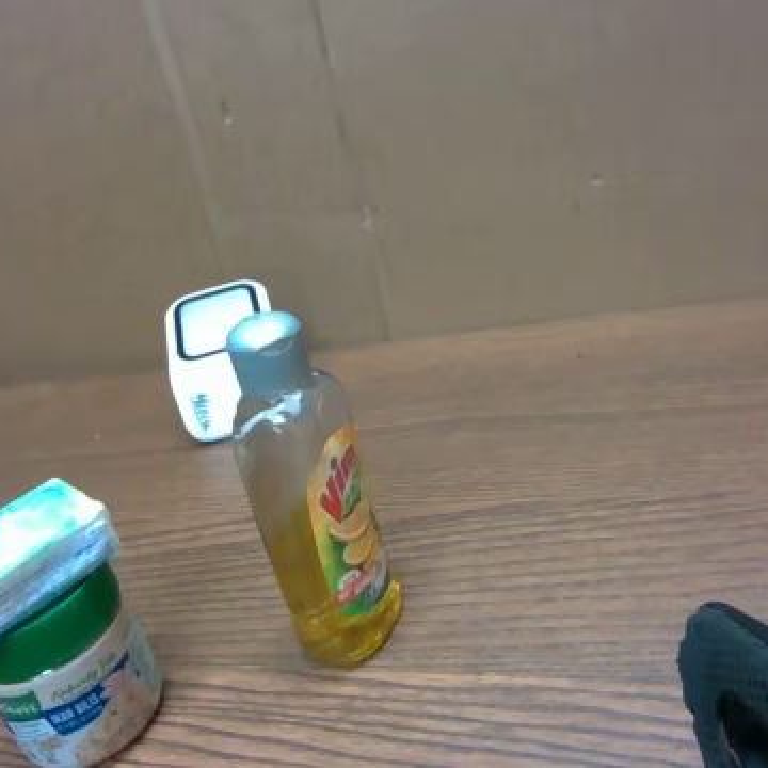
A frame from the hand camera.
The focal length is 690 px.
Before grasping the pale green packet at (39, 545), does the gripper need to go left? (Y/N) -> Y.
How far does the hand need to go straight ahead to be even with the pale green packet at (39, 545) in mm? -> Approximately 147 mm.
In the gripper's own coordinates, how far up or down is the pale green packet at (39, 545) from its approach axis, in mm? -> Down: 100 mm.
